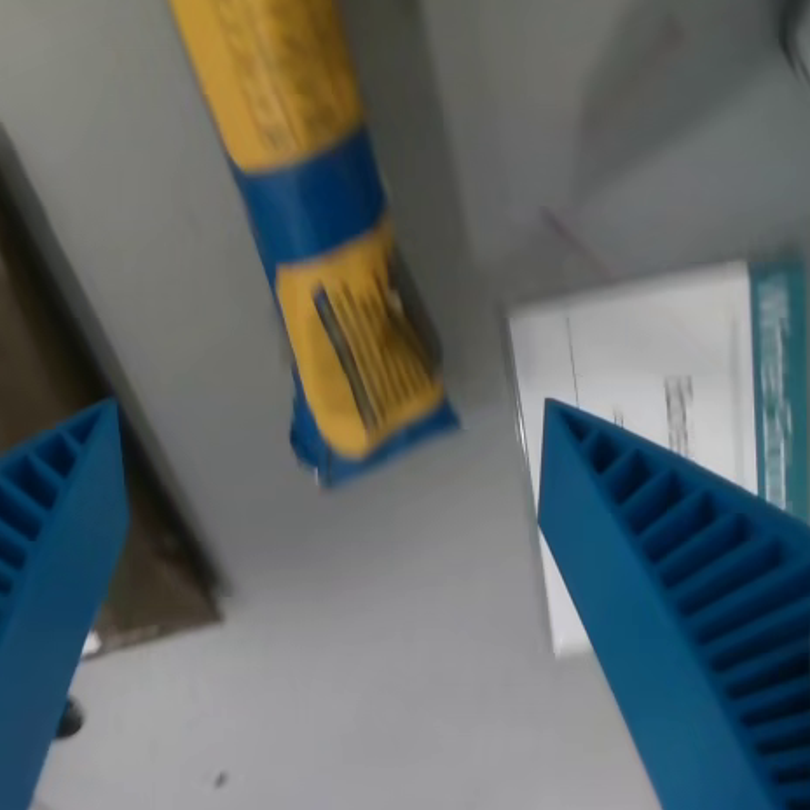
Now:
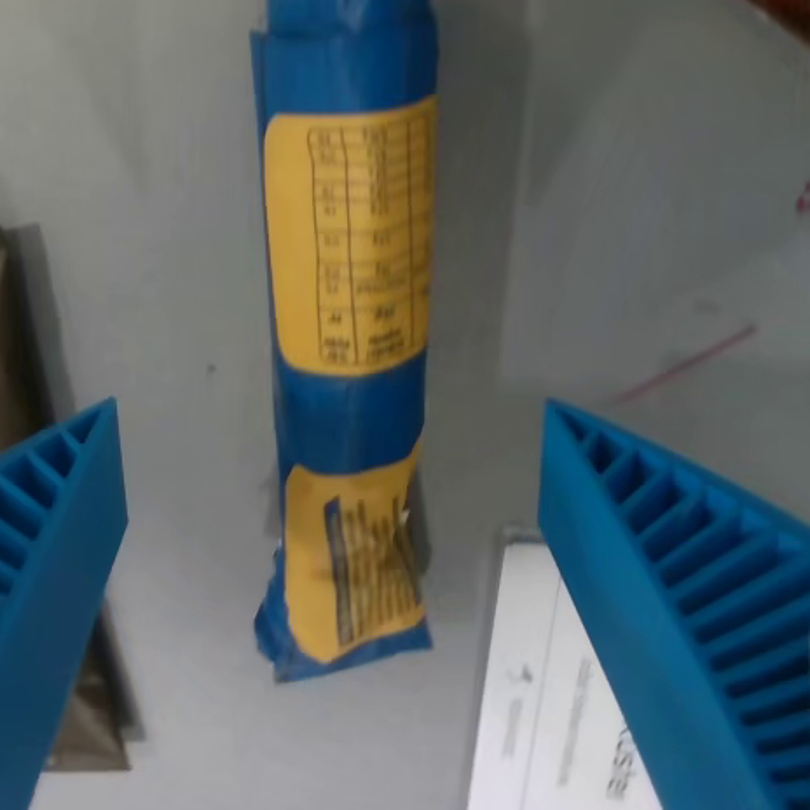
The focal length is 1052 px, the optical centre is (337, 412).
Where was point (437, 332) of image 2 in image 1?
[384, 120]
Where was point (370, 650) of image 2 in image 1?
[401, 436]
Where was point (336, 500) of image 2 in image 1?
[320, 287]
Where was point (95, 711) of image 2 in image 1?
[179, 571]
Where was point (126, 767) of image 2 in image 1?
[220, 619]
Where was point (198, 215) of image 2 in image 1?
[134, 68]
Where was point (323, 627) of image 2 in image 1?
[348, 420]
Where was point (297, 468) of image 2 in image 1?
[279, 270]
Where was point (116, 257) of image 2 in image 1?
[74, 131]
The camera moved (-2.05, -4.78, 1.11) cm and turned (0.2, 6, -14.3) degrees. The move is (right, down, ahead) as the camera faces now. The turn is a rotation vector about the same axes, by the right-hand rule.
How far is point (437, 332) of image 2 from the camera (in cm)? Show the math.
Match in image 1: (384, 120)
Lens distortion: small
Without the rotation = (384, 120) rotated by (-0.2, -6, 14.3) degrees = (345, 132)
Parallax in y = 132 - 332 = -200 px
Pixels from centre = 132 - 412 = -280 px
Depth = (focal length * move down - pixels from centre * move ahead) / parallax = (1052 * (-4.78) - (-280) * 1.11) / (-200) = (-5028.56 - (-310.8)) / (-200) = -4717.76 / (-200) = 23.6 cm
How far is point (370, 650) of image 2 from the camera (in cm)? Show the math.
Match in image 1: (401, 436)
Lens distortion: small
Without the rotation = (401, 436) rotated by (-0.2, -6, 14.3) degrees = (284, 441)
Parallax in y = 441 - 650 = -209 px
Pixels from centre = 441 - 412 = 29 px
Depth = (focal length * move down - pixels from centre * move ahead) / parallax = (1052 * (-4.78) - 29 * 1.11) / (-209) = (-5028.56 - 32.19) / (-209) = -5060.75 / (-209) = 24.2 cm
